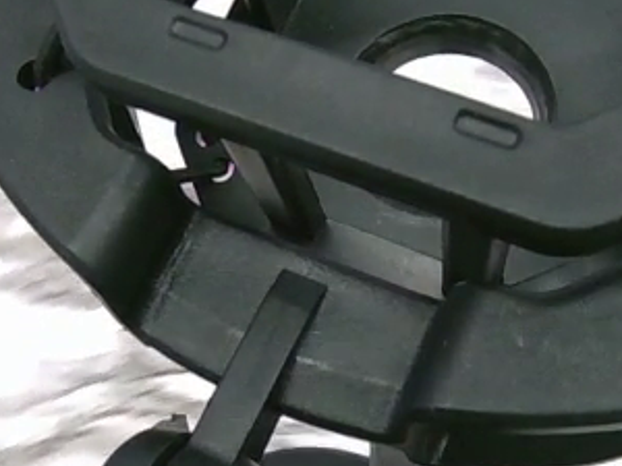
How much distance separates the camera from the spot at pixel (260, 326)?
About 0.096 m.
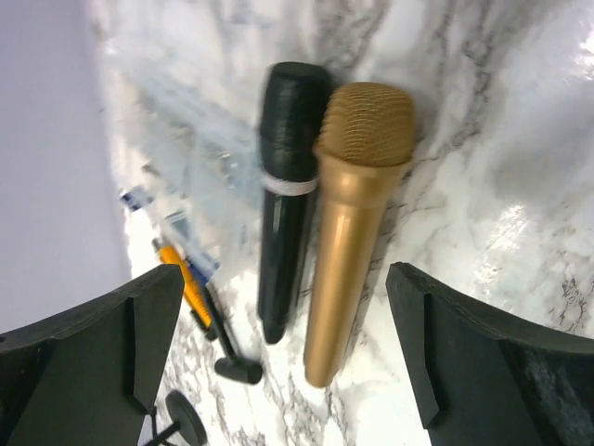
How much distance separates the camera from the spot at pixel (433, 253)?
About 0.211 m.
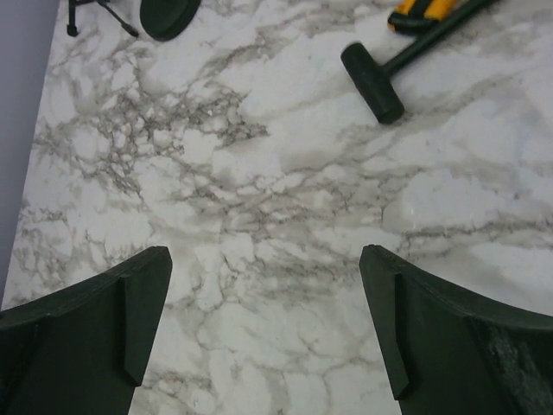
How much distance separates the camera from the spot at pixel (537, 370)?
About 0.053 m.
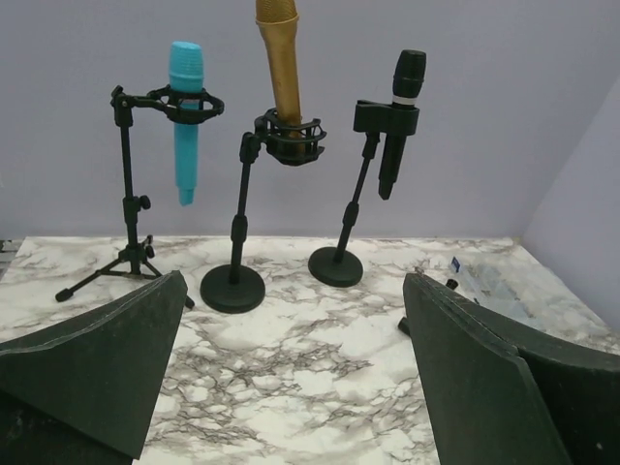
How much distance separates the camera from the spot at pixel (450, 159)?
About 0.813 m.
